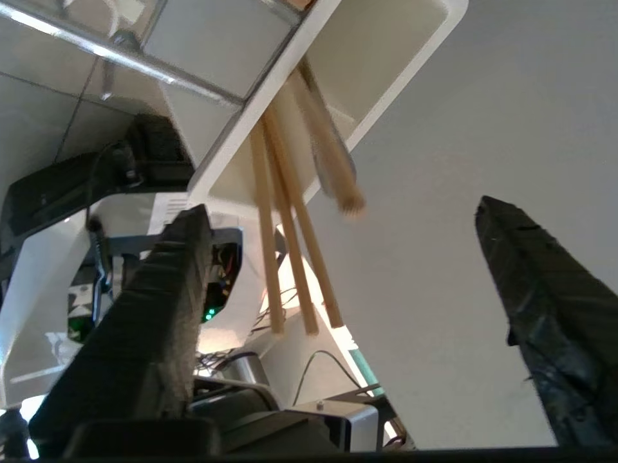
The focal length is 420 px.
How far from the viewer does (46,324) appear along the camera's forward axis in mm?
723

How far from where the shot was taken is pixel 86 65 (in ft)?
2.360

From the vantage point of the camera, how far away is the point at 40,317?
2.315 feet

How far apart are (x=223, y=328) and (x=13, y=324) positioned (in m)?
0.433

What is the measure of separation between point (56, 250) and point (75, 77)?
316 millimetres

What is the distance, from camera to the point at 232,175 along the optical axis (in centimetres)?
25.2

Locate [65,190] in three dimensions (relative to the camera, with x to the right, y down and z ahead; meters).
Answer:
(-0.366, -0.062, 0.624)

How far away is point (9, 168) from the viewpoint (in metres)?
0.748

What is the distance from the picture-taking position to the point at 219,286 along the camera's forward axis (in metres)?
0.940

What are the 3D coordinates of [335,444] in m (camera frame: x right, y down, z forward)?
(0.033, 0.281, 0.546)

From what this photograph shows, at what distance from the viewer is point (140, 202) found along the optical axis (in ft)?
2.072

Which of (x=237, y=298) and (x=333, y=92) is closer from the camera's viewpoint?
(x=333, y=92)

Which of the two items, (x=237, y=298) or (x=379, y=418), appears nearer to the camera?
(x=379, y=418)

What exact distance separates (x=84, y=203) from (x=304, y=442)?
1.465 feet

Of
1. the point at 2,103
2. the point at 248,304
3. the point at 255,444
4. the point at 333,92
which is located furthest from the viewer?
the point at 248,304

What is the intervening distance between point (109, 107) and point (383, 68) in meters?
0.695

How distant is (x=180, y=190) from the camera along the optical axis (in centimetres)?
65.9
